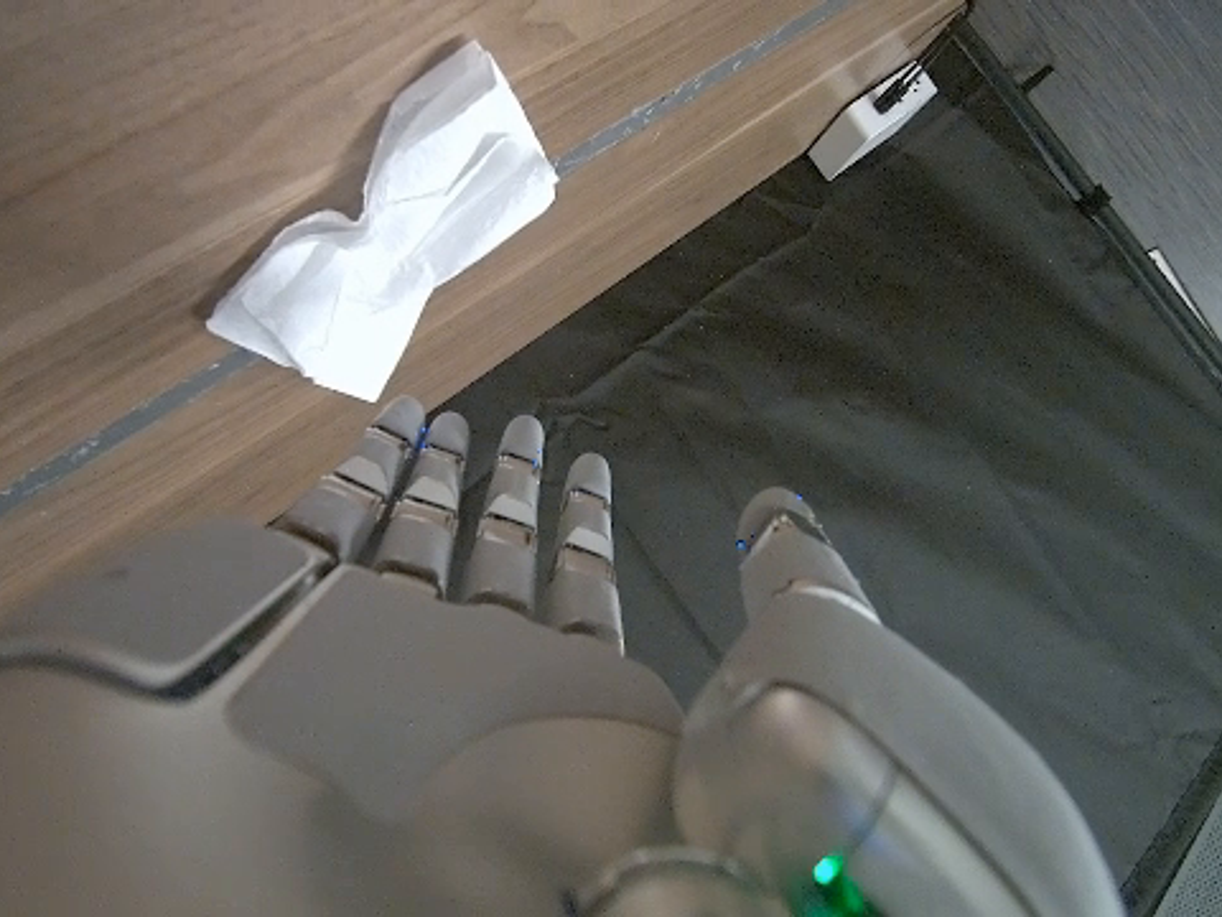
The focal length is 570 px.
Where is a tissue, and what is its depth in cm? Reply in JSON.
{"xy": [390, 227], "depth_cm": 22.4}
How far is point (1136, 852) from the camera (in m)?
0.601
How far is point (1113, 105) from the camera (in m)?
1.327
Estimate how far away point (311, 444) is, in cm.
40.5
